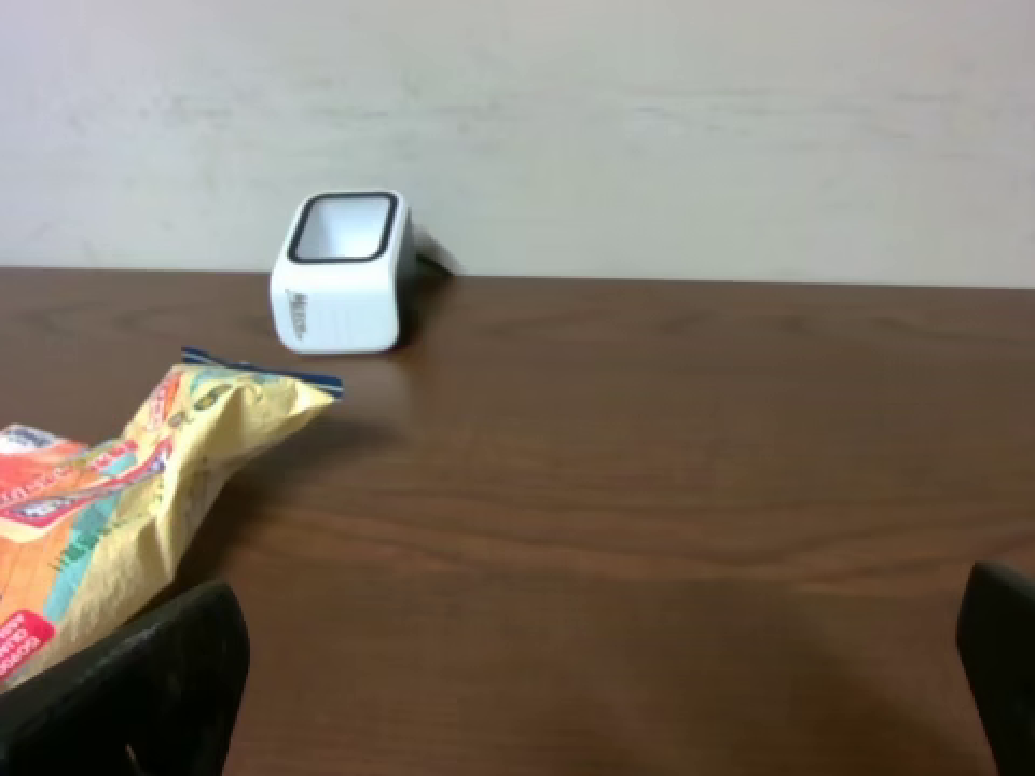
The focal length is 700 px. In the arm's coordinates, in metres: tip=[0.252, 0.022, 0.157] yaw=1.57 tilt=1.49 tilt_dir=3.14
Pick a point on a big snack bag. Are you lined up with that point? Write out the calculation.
Big snack bag: pixel (50, 524)
Spot straight below the gripper: below the picture
Offset right in the picture: about -0.218 m
Offset up in the picture: about 0.148 m
Picture right, in the arm's axes = (cos(yaw), sin(yaw)) = (cos(1.57), sin(1.57)) = (0.001, 1.000)
Picture up, in the arm's axes = (-sin(yaw), cos(yaw)) = (-1.000, 0.001)
Move = offset right * picture right + offset up * picture up = -0.218 * (0.001, 1.000) + 0.148 * (-1.000, 0.001) = (-0.148, -0.218) m
Target = tip + move = (0.252, 0.022) + (-0.148, -0.218) = (0.104, -0.196) m
Length of the move = sqrt((-0.148)^2 + (-0.218)^2) = 0.263 m
Lined up (within 0.02 m)? 0.263 >= 0.02, so no
